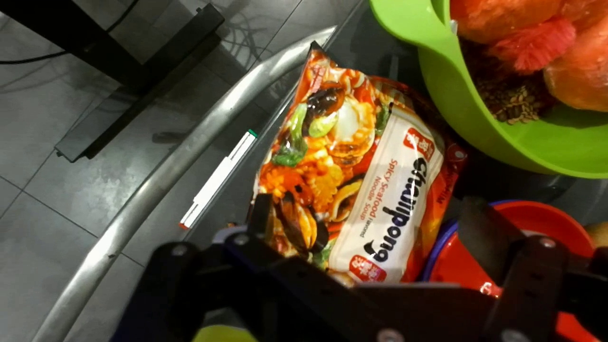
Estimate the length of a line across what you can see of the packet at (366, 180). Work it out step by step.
Physical span: about 12.5 cm
Edge pixels: (274, 141), (443, 213)
Apparent span = sqrt((443 - 274)^2 + (213 - 141)^2) = 184 px
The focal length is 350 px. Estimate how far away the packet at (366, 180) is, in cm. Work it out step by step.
Depth = focal length * physical span / apparent span = 350 * 12.5 / 184 = 23.8 cm
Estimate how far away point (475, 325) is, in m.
0.082
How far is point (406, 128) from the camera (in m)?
0.228
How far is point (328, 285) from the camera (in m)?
0.087
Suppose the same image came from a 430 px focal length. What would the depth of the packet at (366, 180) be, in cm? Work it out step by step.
Depth = focal length * physical span / apparent span = 430 * 12.5 / 184 = 29.2 cm
